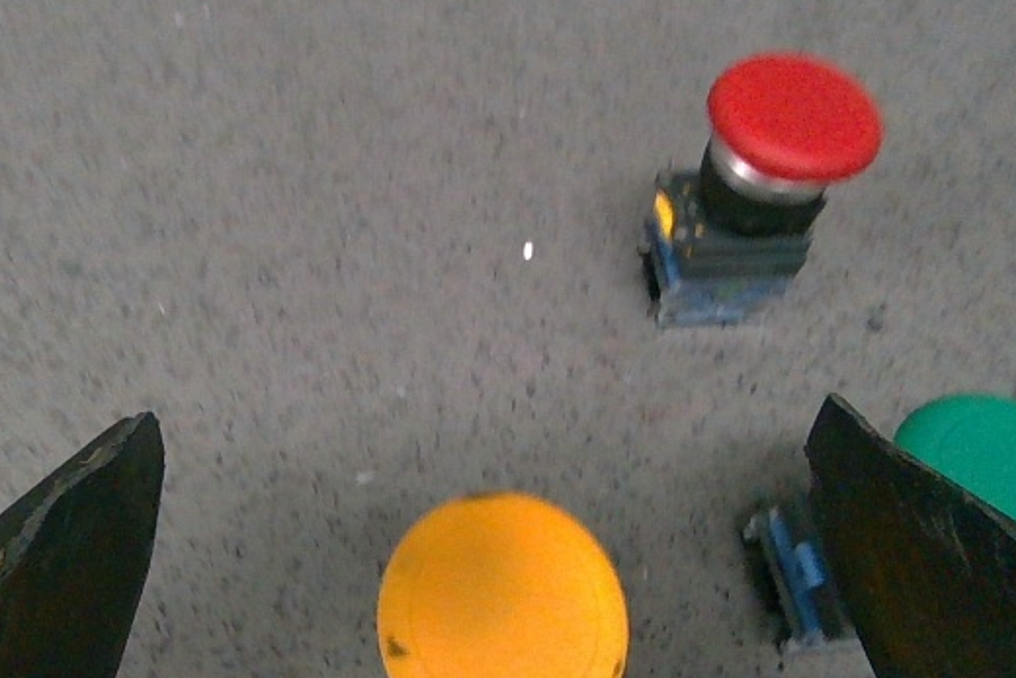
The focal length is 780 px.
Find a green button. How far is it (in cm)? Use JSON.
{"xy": [972, 436], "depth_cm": 13.4}
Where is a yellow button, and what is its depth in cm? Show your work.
Location: (503, 602)
Opposite edges: (380, 608), (626, 608)
Size in pixels = 626 - 380 = 246 px
Physical size: about 3.7 cm
Depth = focal length * physical size / size in pixels = 780 * 3.7 / 246 = 11.7 cm
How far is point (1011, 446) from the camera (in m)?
0.132
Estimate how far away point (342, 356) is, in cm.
22.3
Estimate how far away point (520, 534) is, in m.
0.122
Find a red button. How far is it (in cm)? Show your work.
Location: (788, 114)
Opposite edges: (717, 79), (874, 157)
Size in pixels = sqrt((874 - 717)^2 + (157 - 79)^2) = 175 px
Physical size: about 3.8 cm
Depth = focal length * physical size / size in pixels = 780 * 3.8 / 175 = 16.9 cm
